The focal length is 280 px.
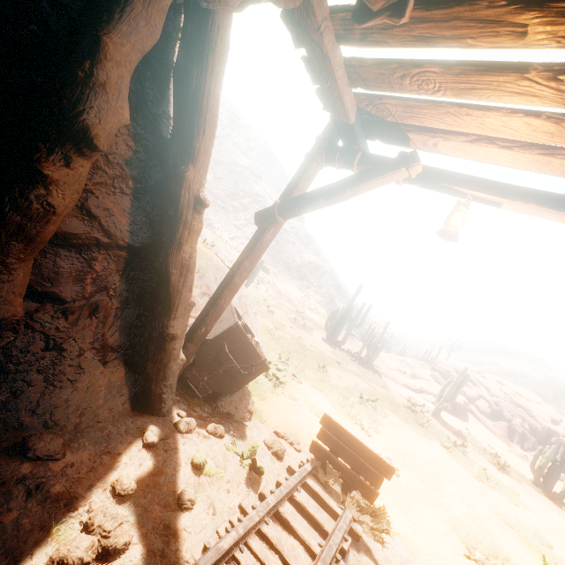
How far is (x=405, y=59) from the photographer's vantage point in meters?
2.43

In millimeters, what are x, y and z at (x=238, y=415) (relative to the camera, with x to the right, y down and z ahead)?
(-733, 2228, 4738)

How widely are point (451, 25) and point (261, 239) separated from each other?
284 cm

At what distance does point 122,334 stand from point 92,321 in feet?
1.40

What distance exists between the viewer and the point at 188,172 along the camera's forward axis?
96.5 inches

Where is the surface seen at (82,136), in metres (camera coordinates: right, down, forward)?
(-1.25, -0.92, 1.77)

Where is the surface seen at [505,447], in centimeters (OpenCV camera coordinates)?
(1639, 1210, 2077)

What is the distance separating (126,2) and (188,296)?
2334 millimetres

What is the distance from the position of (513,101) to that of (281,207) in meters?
2.49

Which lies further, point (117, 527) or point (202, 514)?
point (202, 514)

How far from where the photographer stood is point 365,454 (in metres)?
4.07

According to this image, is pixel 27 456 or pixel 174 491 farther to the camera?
pixel 174 491

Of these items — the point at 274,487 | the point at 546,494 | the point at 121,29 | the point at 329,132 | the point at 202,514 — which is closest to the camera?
the point at 121,29

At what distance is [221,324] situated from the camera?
4922 mm

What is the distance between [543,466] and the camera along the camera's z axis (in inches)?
536

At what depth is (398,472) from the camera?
280 inches

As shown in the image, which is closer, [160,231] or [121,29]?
[121,29]

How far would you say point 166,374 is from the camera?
341cm

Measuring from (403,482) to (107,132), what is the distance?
336 inches

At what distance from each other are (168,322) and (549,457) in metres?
19.3

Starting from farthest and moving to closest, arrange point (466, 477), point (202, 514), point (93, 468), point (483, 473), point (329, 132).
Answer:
1. point (483, 473)
2. point (466, 477)
3. point (329, 132)
4. point (202, 514)
5. point (93, 468)

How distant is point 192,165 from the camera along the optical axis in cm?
248

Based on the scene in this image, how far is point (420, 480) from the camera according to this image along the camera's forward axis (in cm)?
738
